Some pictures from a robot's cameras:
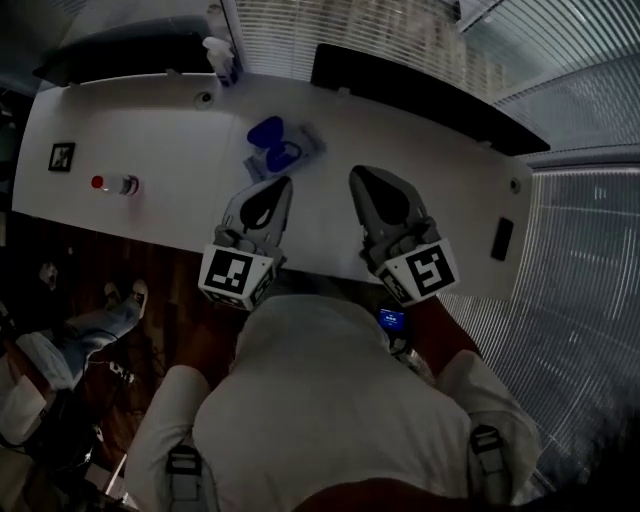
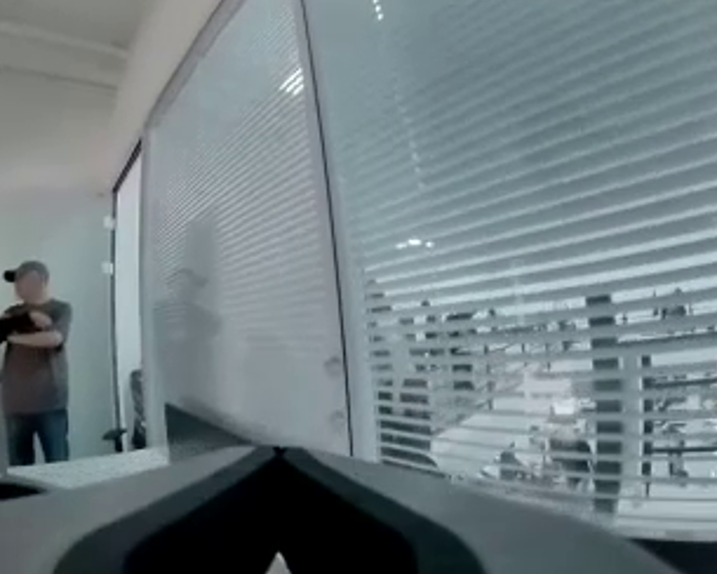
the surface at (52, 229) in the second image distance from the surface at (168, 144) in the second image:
1.38 m.
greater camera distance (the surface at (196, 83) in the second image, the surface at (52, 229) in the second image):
The surface at (52, 229) in the second image.
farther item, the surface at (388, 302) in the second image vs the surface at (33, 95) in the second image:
The surface at (33, 95) in the second image.
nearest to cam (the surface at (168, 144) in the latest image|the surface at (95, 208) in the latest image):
The surface at (168, 144) in the latest image.
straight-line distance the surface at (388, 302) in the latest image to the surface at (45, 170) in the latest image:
2.62 m.
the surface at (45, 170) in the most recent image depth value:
1.76 m.
